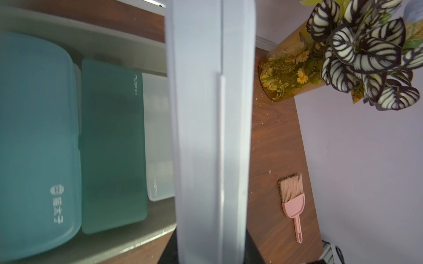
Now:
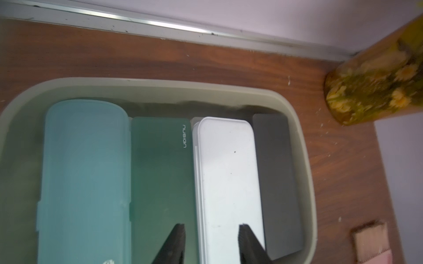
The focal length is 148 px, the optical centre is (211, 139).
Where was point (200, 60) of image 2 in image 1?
[148, 26]
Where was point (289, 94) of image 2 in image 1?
hidden
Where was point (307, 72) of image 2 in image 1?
hidden
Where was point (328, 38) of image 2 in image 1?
[260, 29]
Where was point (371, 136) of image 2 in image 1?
[293, 112]
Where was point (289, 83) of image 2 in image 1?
hidden
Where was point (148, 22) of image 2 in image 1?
out of view
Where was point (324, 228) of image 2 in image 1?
[258, 178]
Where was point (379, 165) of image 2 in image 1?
[298, 134]
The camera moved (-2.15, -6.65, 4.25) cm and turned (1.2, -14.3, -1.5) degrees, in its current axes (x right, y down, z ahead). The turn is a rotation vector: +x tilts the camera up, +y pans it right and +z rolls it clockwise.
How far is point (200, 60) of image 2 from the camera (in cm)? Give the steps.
Same point in image 1: (148, 26)
Lens distortion: small, but non-square pixels can throw off triangulation
Estimated depth ≈ 27.0 cm
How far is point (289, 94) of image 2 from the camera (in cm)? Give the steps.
Same point in image 1: hidden, so can't triangulate
Estimated depth ≈ 33.0 cm
